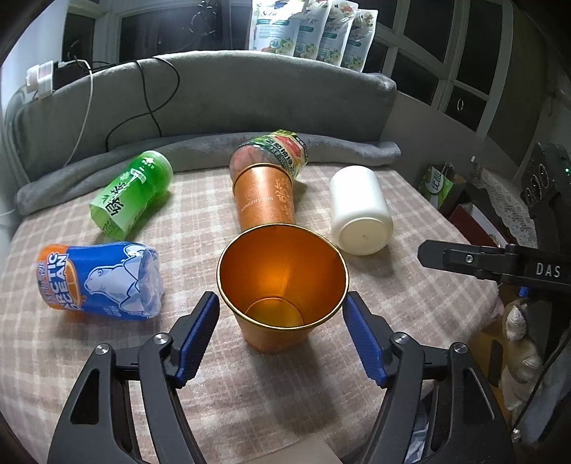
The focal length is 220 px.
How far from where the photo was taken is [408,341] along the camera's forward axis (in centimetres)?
6.9

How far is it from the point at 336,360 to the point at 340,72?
455mm

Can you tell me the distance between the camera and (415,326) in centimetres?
18.8

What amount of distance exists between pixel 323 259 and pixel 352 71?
416 millimetres

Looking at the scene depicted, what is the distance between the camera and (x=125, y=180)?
0.669 feet

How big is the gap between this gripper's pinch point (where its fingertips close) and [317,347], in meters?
0.076

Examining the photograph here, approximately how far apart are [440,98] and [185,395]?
2.202 m

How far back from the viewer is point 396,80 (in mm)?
1081

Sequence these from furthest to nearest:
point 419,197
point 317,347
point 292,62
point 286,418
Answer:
point 419,197 → point 292,62 → point 317,347 → point 286,418

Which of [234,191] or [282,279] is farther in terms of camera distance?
[234,191]

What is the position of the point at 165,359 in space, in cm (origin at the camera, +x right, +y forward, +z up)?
(-4.4, 6.5, -4.6)

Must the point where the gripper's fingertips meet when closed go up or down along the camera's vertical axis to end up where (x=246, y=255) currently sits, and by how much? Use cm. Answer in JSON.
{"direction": "up", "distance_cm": 2.4}

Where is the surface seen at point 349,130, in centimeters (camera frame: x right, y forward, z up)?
(14.9, 42.8, 23.7)

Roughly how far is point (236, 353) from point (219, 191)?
22.3cm

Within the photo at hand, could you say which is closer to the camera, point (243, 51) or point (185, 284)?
point (185, 284)

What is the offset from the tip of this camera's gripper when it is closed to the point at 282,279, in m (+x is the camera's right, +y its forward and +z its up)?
(0.001, 0.037, 0.002)

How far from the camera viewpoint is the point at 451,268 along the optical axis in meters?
0.106

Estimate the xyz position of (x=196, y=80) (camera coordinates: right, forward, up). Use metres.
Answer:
(-0.134, 0.263, 0.247)

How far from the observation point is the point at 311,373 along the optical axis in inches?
5.95

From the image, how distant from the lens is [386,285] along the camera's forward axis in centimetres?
22.3

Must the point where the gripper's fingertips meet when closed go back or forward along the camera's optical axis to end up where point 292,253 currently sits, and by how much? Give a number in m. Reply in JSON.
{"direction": "forward", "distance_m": 0.021}

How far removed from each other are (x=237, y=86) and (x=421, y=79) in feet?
5.573

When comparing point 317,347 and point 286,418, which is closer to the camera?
point 286,418

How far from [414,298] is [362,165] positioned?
315 millimetres

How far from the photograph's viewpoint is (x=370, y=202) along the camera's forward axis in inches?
8.40

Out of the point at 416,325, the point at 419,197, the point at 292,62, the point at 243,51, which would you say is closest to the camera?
the point at 416,325

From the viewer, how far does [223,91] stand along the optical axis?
0.962ft
